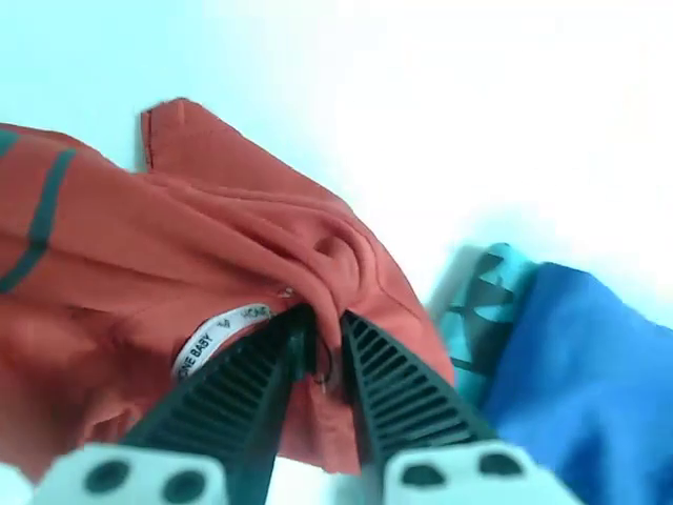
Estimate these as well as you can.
Q: What's the z-distance of the point at x=497, y=159 from the camera, in centimeters? Digits only.
A: 19.0
Q: Could you estimate how far the point at x=427, y=138 is from the camera, in centimeters? Digits only.
A: 18.5
Q: Range to the point at x=125, y=401, in centimeters? Digits only.
A: 14.3
Q: How far is the point at x=172, y=308 to the point at x=125, y=401, in centimeters? Digits only.
A: 3.2
Q: how far between the point at x=607, y=128 and the point at x=427, y=138
Answer in centimeters. Digits only.
A: 7.8
